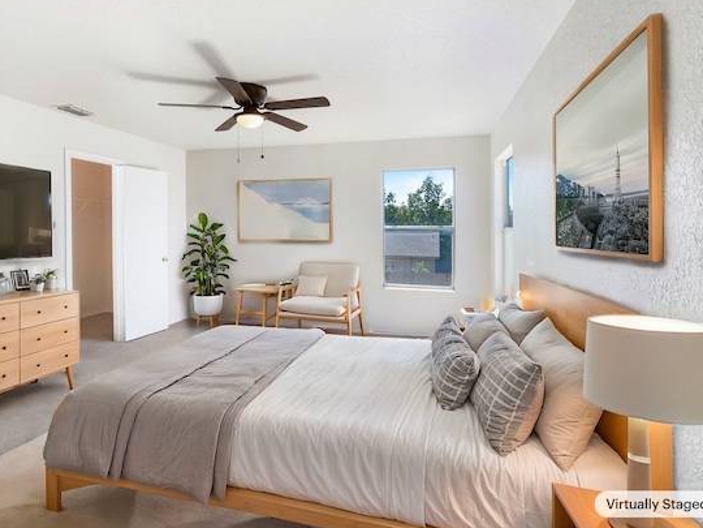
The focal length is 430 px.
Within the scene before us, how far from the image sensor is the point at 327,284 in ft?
18.4

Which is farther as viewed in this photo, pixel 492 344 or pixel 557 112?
pixel 557 112

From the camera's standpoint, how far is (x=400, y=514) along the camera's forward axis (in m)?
1.53

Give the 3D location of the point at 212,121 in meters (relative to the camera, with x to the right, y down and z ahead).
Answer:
(-1.49, -1.51, 4.58)

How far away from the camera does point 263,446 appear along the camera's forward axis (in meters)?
1.68

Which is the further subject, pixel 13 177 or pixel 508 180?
pixel 508 180

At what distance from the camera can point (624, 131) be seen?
1685mm

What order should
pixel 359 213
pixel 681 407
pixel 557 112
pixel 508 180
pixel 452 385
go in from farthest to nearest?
pixel 359 213 > pixel 508 180 > pixel 557 112 > pixel 452 385 > pixel 681 407

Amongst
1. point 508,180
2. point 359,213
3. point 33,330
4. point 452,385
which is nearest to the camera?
point 452,385

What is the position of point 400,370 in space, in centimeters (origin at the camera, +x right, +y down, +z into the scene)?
(27, 60, 241)

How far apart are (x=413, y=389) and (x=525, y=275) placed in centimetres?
155

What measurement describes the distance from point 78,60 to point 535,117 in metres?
3.19

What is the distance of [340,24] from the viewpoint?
252 cm

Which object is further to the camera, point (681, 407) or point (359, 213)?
point (359, 213)

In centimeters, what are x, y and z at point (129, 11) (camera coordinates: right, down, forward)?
(-120, -136, 231)

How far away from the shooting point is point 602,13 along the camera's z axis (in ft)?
6.44

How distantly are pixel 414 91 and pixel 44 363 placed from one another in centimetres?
375

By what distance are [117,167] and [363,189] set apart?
9.82ft

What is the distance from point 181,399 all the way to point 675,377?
1745 millimetres

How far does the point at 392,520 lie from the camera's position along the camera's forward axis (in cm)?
155

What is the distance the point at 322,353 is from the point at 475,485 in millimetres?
1419

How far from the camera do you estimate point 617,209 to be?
1741 millimetres

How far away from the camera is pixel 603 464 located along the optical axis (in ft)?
4.87
